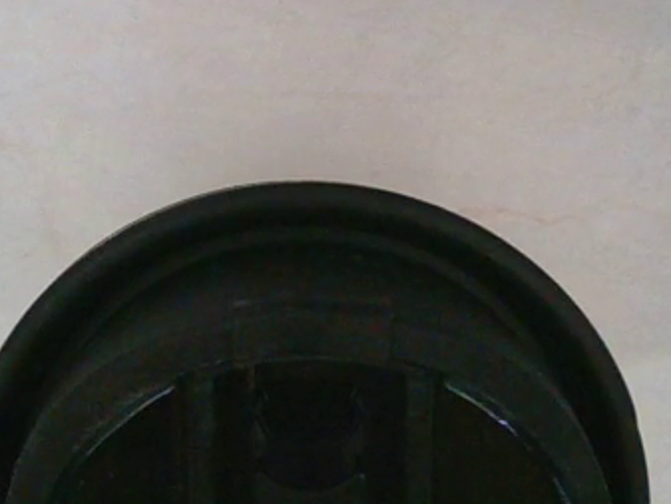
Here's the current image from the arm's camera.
The nearer to the camera, of the spot at pixel column 150, row 357 and the spot at pixel column 648, row 148, is the spot at pixel column 150, row 357.
The nearer to the camera, of the spot at pixel column 271, row 335 and the spot at pixel column 452, row 30, is the spot at pixel column 271, row 335.
The nearer to the camera, of the spot at pixel column 544, row 453 and the spot at pixel column 566, row 180, is the spot at pixel column 544, row 453.
